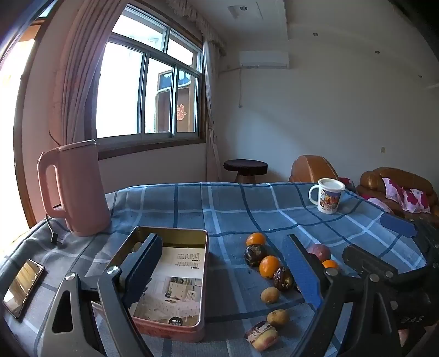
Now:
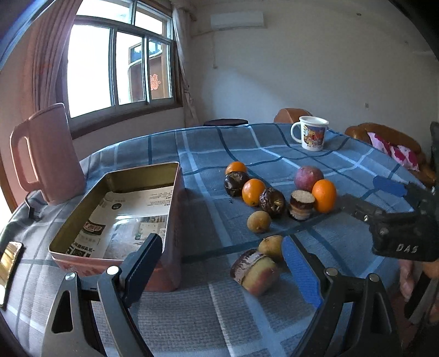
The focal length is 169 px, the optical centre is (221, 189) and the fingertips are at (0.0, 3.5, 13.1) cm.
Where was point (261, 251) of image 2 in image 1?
[269, 321]
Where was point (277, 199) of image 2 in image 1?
[287, 277]
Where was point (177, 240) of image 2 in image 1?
[204, 306]
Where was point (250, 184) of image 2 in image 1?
[267, 260]
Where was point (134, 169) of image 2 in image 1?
[165, 228]
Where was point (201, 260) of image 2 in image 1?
[221, 321]
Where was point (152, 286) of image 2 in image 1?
[183, 339]
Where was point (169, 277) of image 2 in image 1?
[198, 336]
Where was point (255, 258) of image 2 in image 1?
[264, 329]
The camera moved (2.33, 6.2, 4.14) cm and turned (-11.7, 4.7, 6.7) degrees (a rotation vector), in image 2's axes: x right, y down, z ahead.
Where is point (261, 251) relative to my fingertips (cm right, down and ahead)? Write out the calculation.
Same point in image 1: (269, 321)
Lens distortion: too large to triangulate
Depth by eye ≈ 15.2 cm
Right of the camera ≈ 3.9 cm
Down from the camera ≈ 5.9 cm
From the fingertips = (right, down, depth) - fingertips = (3.9, 5.9, 15.2) - (0.0, 3.5, 13.1) = (3.9, 2.4, 2.1) cm
Would closing now pinch that exact spot? no
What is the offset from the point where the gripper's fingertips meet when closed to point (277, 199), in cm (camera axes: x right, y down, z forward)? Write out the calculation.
Same point in image 1: (287, 277)
Lens distortion: too large to triangulate
Depth by eye ≈ 20.3 cm
Right of the camera ≈ 7.1 cm
Down from the camera ≈ 1.2 cm
From the fingertips = (right, down, depth) - fingertips = (7.1, 1.2, 20.3) - (0.0, 3.5, 13.1) = (7.1, -2.3, 7.2) cm
Would closing now pinch that exact spot? no
